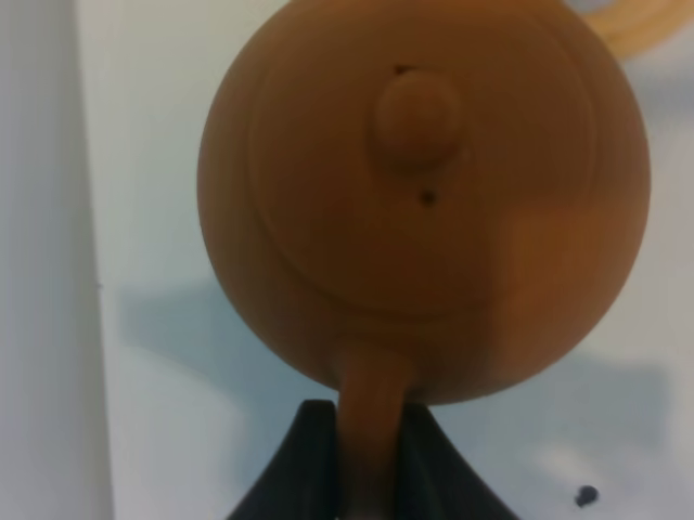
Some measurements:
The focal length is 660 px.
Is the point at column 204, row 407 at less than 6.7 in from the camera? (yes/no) No.
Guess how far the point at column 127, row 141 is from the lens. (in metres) 0.287 m.
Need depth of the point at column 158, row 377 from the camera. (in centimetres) 28.6 cm.
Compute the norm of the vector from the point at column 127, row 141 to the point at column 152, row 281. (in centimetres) 6.2 cm.
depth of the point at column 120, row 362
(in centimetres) 29.5 cm.
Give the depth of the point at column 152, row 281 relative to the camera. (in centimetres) 28.6 cm.
